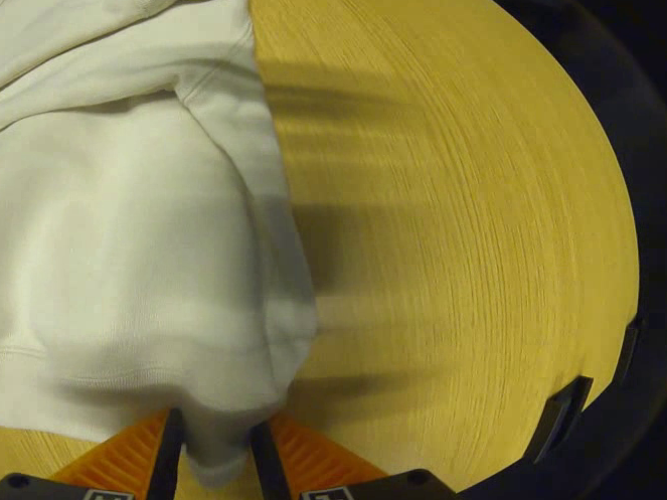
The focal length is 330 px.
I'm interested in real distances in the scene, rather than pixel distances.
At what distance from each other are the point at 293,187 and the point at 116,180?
77 mm

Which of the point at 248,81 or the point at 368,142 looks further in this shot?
the point at 368,142

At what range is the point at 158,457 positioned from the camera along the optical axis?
0.076 m

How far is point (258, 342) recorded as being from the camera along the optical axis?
11.6 centimetres

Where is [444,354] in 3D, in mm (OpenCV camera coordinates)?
(62, 59, 156)

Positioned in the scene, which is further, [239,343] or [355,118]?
[355,118]

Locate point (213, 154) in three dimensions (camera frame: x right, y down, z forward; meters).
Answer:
(-0.044, -0.044, 0.116)

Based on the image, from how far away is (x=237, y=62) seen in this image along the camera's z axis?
127mm

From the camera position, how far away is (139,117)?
0.364ft

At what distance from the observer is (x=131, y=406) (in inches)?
3.90

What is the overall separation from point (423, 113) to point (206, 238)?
5.79 inches

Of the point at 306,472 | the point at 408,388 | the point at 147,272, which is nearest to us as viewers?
the point at 306,472

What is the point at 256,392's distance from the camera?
11.4 centimetres

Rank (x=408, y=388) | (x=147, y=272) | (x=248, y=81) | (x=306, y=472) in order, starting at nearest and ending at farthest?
(x=306, y=472)
(x=147, y=272)
(x=248, y=81)
(x=408, y=388)

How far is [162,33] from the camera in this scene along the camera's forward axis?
4.67 inches

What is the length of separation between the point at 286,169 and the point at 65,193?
0.100 m

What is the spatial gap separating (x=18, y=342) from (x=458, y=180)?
241 millimetres

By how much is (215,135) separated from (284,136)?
0.038 metres

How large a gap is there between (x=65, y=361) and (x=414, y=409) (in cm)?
17.0

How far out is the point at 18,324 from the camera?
86 millimetres

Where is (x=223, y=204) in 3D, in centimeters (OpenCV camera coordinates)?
(-4.0, -2.0, 11.4)

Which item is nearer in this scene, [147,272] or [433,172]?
[147,272]

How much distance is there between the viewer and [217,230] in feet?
0.368
